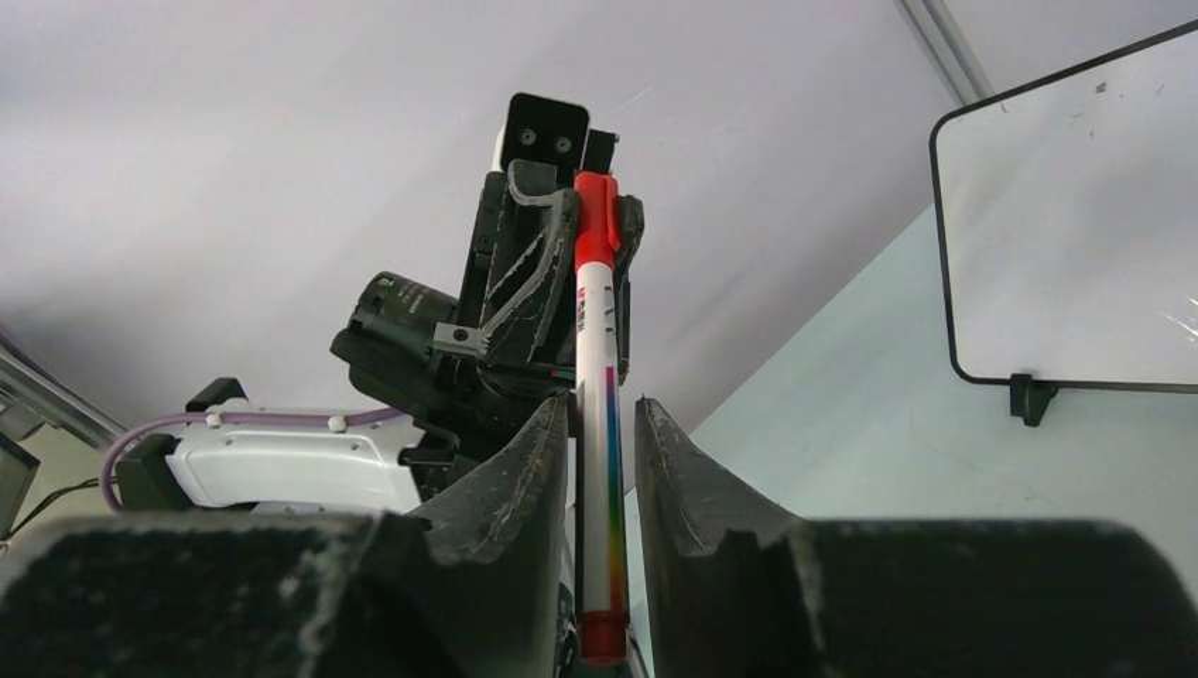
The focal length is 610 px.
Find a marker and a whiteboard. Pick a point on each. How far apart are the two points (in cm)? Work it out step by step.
Marker: pixel (601, 579), depth ~ 10.3 cm
Whiteboard: pixel (1063, 158), depth ~ 40.2 cm
Offset in the image plane ~ 34.9 cm
Depth offset = 40.2 - 10.3 = 29.9 cm
Straight-line distance = sqrt(offset in the image plane**2 + depth offset**2) = sqrt(34.9**2 + 29.9**2) = 46.0 cm
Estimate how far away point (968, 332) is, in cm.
47.4
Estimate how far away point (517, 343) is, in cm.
23.0
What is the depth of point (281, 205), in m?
0.66
